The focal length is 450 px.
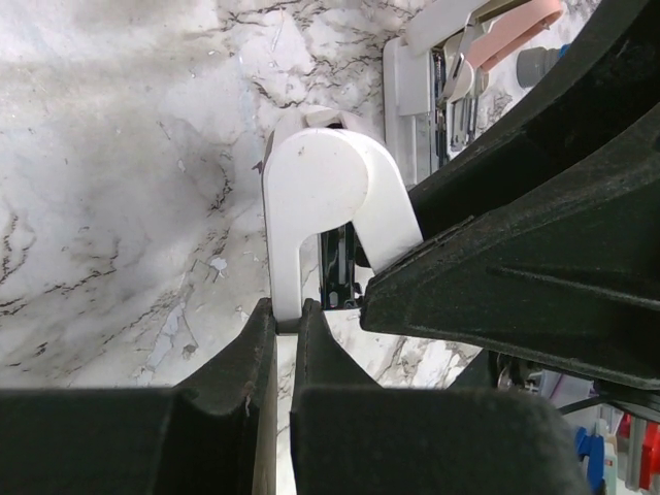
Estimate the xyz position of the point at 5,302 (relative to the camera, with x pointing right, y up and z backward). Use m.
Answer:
(-0.099, -0.017, -0.131)

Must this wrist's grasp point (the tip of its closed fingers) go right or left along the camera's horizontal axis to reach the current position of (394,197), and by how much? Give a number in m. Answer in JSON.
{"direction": "right", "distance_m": 0.029}

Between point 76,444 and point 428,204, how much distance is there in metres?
0.120

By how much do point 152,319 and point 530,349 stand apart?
130 mm

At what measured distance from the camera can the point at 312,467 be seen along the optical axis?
0.101 feet

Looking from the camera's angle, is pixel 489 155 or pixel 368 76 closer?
pixel 489 155

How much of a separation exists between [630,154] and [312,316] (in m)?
0.083

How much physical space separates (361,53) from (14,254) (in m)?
0.192

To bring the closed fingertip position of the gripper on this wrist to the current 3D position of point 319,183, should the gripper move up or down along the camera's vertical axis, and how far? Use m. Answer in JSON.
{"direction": "up", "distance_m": 0.036}

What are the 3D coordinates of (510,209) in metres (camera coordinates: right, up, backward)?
(0.043, 0.009, -0.107)

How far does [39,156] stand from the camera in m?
0.134

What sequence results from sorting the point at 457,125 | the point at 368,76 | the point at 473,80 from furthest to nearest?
the point at 457,125 → the point at 473,80 → the point at 368,76

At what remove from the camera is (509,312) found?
0.120 metres

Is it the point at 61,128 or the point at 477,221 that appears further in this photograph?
the point at 61,128

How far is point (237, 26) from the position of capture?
0.183 metres

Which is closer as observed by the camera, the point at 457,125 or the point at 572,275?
the point at 572,275

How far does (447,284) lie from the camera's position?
0.378 ft

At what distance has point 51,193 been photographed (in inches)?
5.43

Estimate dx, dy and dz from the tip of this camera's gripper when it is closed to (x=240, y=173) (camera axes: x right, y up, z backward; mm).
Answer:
(-26, 52, -43)

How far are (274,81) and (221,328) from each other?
0.368 feet

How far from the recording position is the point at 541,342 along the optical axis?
12.2 cm

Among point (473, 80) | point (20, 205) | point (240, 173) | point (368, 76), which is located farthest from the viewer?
point (473, 80)

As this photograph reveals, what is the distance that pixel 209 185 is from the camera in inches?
7.12

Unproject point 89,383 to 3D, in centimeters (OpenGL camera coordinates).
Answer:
(-8.4, -4.8, -15.2)

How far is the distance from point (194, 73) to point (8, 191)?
79 mm

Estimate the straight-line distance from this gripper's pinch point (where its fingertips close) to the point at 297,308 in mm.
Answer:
25

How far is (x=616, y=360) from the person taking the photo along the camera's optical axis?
0.388 ft
